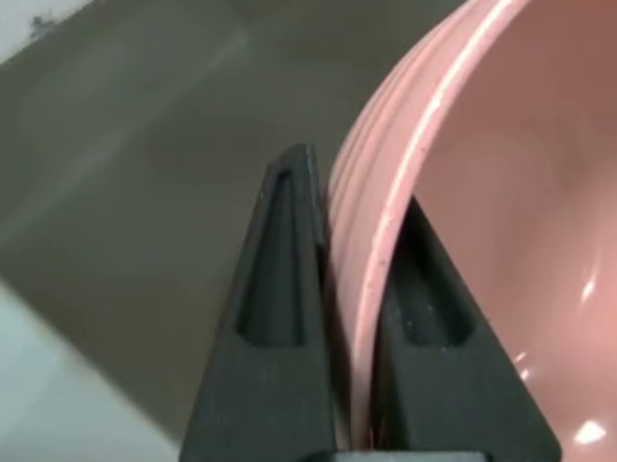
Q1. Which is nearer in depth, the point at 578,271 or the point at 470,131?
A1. The point at 470,131.

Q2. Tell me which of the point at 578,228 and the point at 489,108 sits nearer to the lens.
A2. The point at 489,108.

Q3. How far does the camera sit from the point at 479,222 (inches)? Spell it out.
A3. Six inches.

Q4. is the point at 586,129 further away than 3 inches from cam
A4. Yes.

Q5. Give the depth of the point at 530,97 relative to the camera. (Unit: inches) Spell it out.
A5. Six inches.

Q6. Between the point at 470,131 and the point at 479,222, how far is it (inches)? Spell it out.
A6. One inch.

